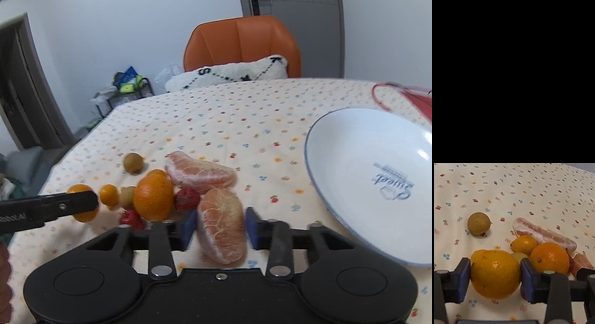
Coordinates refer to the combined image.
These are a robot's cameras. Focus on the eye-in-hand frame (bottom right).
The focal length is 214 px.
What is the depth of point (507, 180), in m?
0.38
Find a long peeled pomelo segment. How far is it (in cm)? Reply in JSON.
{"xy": [543, 234], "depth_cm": 25.4}
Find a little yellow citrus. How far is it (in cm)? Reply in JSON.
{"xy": [524, 244], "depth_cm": 23.1}
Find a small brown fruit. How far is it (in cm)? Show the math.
Position in the image: (478, 224)
Edge pixels: (479, 212), (479, 236)
Size in the image = 236 - 212 = 24 px
Real size ≈ 2.7 cm
Depth = focal length · real size / size in the image = 214 · 2.7 / 24 = 24.1 cm
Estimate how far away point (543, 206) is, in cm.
34.9
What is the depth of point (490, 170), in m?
0.38
